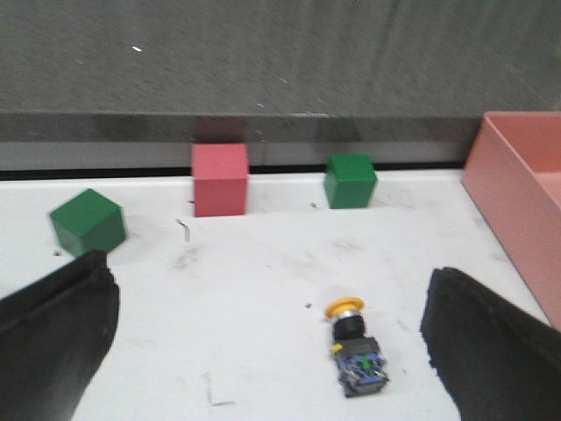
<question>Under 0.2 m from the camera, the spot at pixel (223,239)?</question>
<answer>nope</answer>
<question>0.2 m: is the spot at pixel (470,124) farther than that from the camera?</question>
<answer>yep</answer>
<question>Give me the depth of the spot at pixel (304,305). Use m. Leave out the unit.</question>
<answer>0.418</answer>
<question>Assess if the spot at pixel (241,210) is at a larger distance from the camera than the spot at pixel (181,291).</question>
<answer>yep</answer>
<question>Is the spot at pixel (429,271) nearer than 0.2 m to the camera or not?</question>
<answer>nope</answer>
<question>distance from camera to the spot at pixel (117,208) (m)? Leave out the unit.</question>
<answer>0.419</answer>
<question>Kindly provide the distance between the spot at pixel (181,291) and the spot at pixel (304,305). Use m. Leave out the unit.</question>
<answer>0.119</answer>
